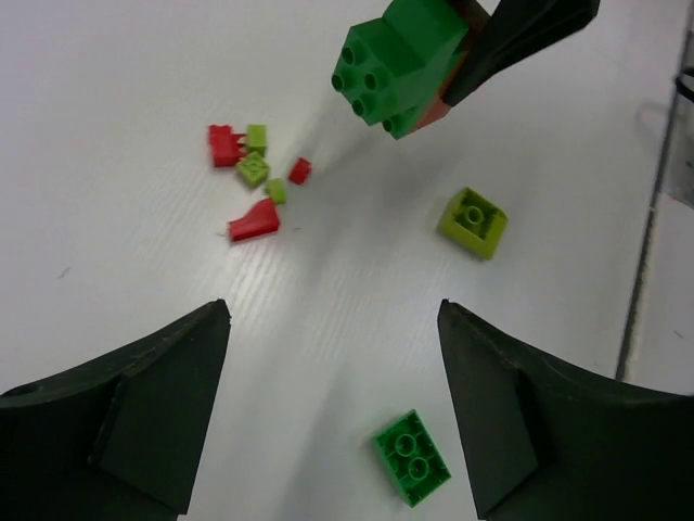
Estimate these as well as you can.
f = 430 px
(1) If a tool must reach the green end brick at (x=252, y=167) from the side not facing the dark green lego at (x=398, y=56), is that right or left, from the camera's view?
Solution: left
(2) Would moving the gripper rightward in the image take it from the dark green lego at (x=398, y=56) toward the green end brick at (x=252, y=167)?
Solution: no
